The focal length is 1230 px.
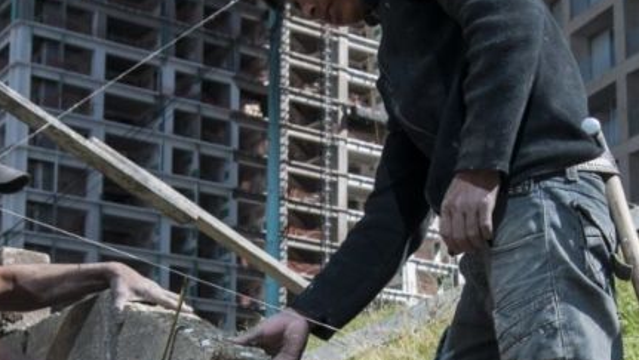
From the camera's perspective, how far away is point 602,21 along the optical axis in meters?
38.9

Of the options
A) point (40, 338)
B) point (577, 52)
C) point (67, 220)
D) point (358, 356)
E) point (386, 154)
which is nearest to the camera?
point (386, 154)

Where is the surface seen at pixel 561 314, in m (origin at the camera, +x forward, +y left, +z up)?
(2.48, -0.48, -0.27)

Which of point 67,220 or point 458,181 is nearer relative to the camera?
point 458,181

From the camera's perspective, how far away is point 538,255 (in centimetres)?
254

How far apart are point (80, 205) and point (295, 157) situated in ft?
35.0

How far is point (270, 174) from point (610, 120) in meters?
25.5

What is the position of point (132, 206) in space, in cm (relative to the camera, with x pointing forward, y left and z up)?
(5016, 764, -108)

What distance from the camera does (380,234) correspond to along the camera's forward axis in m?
3.24

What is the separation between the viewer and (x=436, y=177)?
2790 millimetres

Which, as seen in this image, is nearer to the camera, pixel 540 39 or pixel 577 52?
pixel 540 39

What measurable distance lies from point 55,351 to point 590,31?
37.2m

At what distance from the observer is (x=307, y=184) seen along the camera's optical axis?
53990mm

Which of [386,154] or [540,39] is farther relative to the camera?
[386,154]

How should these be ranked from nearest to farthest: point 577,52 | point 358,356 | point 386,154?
point 386,154, point 358,356, point 577,52

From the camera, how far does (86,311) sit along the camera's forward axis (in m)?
3.69

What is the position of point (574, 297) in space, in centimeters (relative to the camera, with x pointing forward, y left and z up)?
(251, -51, -24)

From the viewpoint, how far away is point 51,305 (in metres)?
4.02

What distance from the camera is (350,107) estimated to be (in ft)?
177

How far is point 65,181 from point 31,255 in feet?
145

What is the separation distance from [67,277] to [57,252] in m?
43.0

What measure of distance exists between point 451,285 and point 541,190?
5.40 m

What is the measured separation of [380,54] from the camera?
2.93 metres
